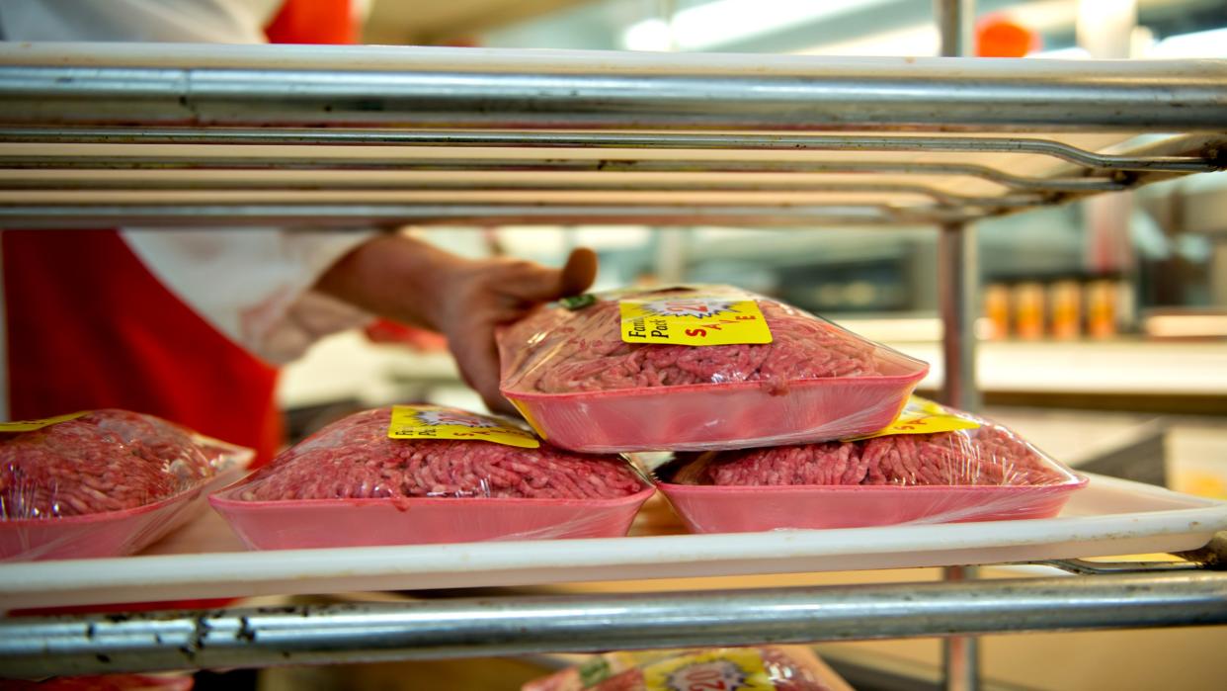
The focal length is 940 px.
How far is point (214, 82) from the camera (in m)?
0.463
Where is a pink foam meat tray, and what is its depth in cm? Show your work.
Pixel: (419, 519)
Endpoints: (227, 519), (635, 512)
Size in pixels = √((635 - 227)² + (519 - 512)²) = 408 px
True size ≈ 24.5 cm
Depth = focal length · true size / size in pixels = 940 · 24.5 / 408 = 56.4 cm
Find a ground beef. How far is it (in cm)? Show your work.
Pixel: (430, 467)
Endpoints: (260, 471), (639, 481)
Size in pixels = √((639 - 260)² + (481 - 471)²) = 379 px
True size ≈ 23.8 cm
Depth = focal length · true size / size in pixels = 940 · 23.8 / 379 = 59.0 cm
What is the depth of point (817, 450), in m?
0.615
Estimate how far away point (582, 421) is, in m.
0.601
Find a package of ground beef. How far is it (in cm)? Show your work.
Pixel: (427, 486)
Endpoints: (210, 497), (644, 482)
Size in pixels = √((644 - 210)² + (497 - 482)²) = 434 px
True size ≈ 26.6 cm
Depth = focal length · true size / size in pixels = 940 · 26.6 / 434 = 57.6 cm
